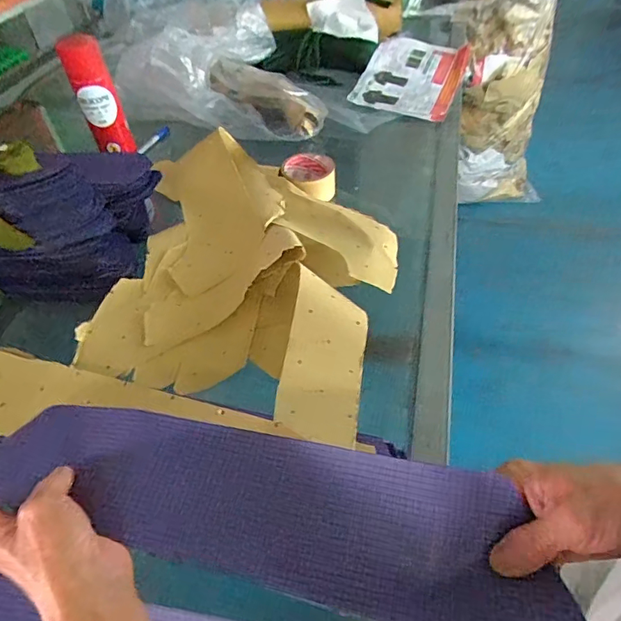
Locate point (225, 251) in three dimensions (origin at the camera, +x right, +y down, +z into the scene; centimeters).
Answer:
(-11.7, -8.1, 62.4)

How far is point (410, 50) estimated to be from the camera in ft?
3.28

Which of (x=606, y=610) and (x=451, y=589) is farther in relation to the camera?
(x=606, y=610)

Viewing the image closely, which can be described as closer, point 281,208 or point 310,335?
point 310,335

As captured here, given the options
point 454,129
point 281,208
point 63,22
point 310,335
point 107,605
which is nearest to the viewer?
point 107,605

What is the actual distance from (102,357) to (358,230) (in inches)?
14.36

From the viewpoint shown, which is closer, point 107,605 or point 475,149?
point 107,605

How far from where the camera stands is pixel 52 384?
20.18 inches

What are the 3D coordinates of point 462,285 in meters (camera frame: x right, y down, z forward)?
(0.476, -0.077, 1.421)

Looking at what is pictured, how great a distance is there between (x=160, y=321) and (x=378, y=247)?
0.988ft

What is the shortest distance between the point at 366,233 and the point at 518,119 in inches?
45.45

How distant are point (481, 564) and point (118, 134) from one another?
0.86 m

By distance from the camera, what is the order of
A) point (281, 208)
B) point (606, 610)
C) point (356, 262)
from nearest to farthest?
point (606, 610), point (356, 262), point (281, 208)

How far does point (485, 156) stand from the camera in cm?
152.4

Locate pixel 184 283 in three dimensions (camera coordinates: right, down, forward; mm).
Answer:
(-167, -36, 606)

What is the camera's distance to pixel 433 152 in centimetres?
81.4

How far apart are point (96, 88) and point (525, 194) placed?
146.3 centimetres

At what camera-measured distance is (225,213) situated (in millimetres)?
651

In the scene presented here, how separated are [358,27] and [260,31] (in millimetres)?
217

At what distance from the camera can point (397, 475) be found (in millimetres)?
337

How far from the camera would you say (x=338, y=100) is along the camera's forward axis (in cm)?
91.8

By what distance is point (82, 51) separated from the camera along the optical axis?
2.398 feet

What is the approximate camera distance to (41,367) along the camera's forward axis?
0.53 metres
